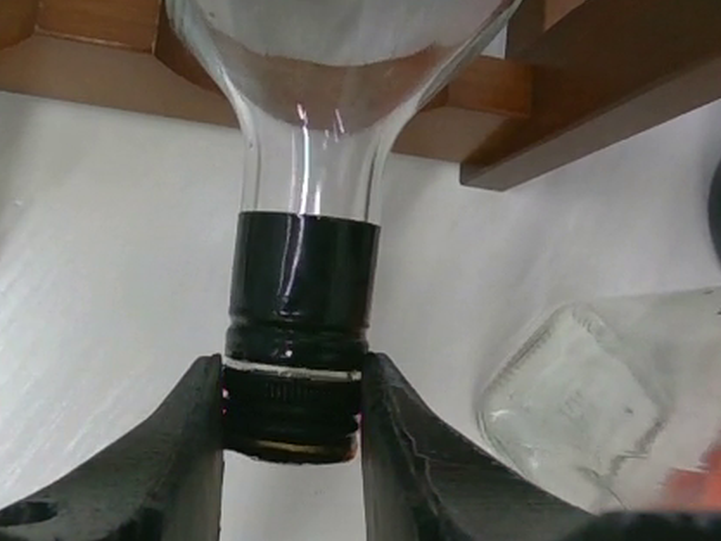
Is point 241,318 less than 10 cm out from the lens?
no
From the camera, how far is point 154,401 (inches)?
about 7.7 in
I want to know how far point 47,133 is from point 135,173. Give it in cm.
about 2.5 cm
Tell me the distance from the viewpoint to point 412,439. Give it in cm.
about 9.7 cm
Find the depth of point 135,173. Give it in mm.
about 201 mm
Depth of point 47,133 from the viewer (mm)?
about 195 mm
